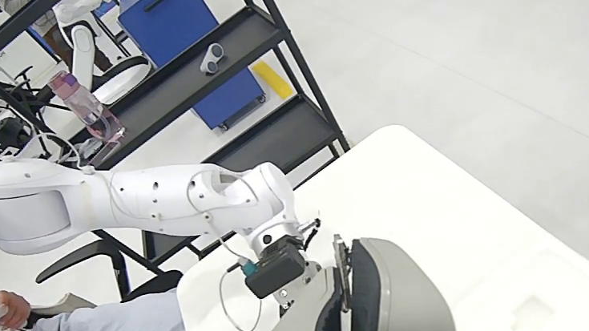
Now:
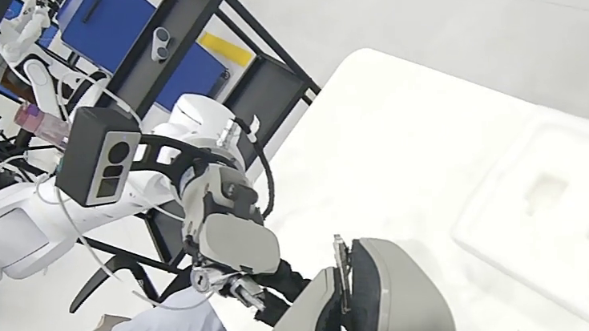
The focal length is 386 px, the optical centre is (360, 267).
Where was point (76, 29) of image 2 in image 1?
[135, 14]
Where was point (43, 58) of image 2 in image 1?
[93, 28]
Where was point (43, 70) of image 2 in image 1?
[89, 38]
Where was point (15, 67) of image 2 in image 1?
[63, 27]
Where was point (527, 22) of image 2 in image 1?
[549, 138]
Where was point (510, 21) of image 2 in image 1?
[534, 133]
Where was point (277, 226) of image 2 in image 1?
hidden
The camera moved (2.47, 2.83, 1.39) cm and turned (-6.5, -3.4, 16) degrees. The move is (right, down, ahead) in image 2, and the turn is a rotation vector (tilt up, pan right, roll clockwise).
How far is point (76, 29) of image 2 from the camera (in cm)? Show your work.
In image 1: (135, 14)
Lens distortion: too large to triangulate
Depth by eye ≈ 155.2 cm
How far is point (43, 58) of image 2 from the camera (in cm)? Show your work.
In image 1: (93, 28)
Lens distortion: too large to triangulate
Depth by eye ≈ 219.4 cm
